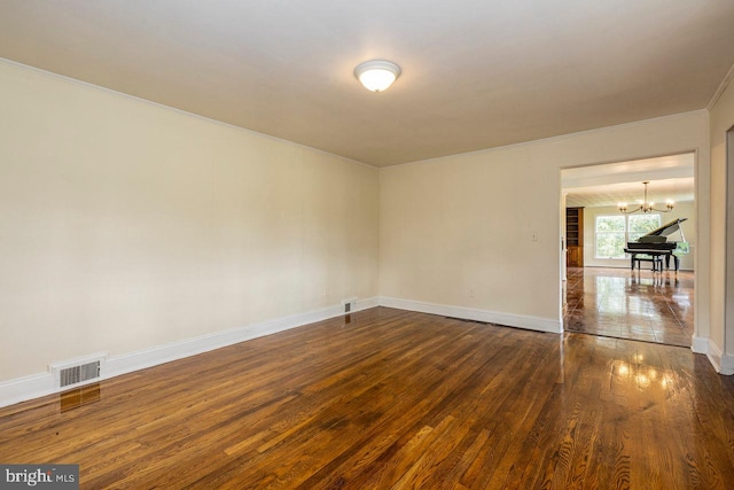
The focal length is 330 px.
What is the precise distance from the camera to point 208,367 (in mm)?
3166

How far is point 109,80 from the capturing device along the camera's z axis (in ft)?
9.12

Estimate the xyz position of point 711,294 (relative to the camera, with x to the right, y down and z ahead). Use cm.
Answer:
(344, 49, 333)

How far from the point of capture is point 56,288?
2705mm

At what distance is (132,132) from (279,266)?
2138 mm

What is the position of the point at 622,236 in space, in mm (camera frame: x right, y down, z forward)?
(10113, -318, 13242)

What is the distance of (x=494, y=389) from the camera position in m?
2.71

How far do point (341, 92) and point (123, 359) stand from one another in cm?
311

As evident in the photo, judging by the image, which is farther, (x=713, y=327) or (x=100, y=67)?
(x=713, y=327)

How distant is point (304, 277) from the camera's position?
477 cm

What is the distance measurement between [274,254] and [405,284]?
2.44 meters

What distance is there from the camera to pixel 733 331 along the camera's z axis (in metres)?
2.92

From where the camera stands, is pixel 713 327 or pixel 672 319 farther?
pixel 672 319

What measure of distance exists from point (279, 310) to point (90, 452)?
2583 millimetres

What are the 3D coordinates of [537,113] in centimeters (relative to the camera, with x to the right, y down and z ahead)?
(177, -137, 348)

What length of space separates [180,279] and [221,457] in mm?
2111

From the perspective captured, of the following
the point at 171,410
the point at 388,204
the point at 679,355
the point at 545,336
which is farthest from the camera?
the point at 388,204

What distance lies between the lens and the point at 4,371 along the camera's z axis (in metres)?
2.46

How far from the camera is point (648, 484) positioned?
1.64 metres

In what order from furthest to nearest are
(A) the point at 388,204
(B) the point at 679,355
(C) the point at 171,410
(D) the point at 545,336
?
(A) the point at 388,204 → (D) the point at 545,336 → (B) the point at 679,355 → (C) the point at 171,410

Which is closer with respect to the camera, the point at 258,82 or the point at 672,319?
the point at 258,82

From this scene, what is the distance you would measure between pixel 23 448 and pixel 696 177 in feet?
19.5

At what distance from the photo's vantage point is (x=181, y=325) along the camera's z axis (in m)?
3.45
